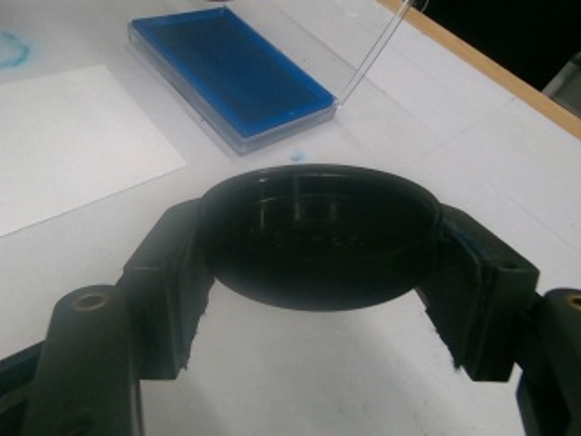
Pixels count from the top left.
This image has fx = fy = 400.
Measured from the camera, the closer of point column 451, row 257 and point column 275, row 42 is point column 451, row 257.
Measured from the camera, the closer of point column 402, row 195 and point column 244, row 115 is point column 402, row 195.
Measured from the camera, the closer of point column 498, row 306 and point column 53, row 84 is point column 498, row 306.
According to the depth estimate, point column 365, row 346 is 7.3 inches from the camera.
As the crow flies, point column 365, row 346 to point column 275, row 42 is 10.4 inches.
